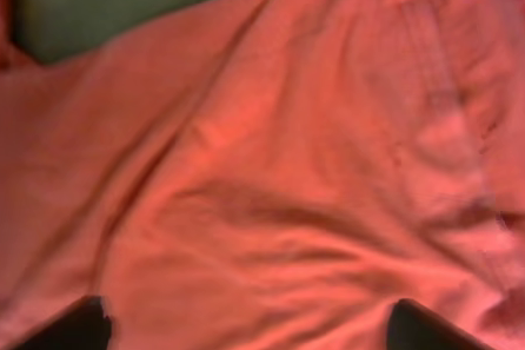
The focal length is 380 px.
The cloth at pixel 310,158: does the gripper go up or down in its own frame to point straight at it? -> Down.
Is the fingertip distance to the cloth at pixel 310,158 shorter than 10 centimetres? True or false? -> False.
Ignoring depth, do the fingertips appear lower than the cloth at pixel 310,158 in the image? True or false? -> True.
